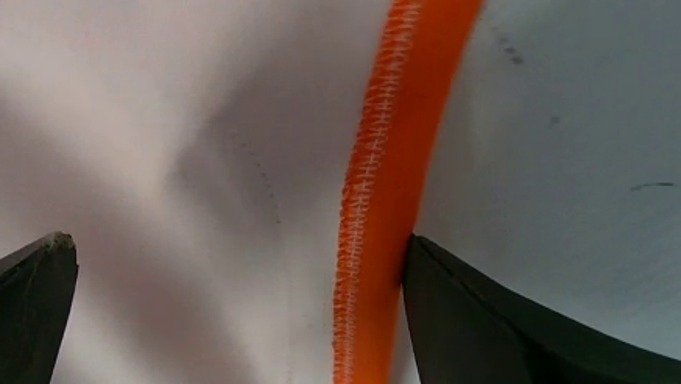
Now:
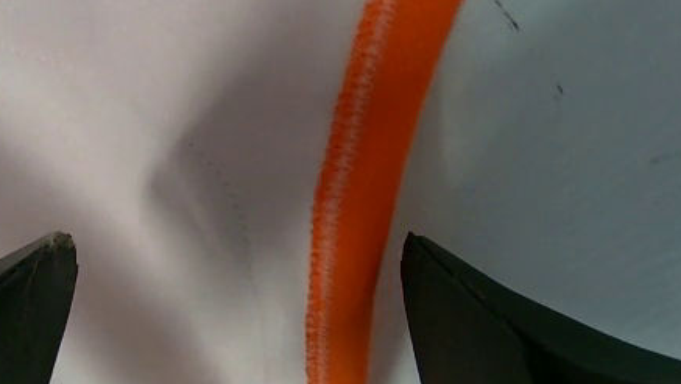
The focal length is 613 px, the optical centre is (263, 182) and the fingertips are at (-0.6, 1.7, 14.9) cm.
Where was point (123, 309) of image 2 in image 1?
[146, 290]
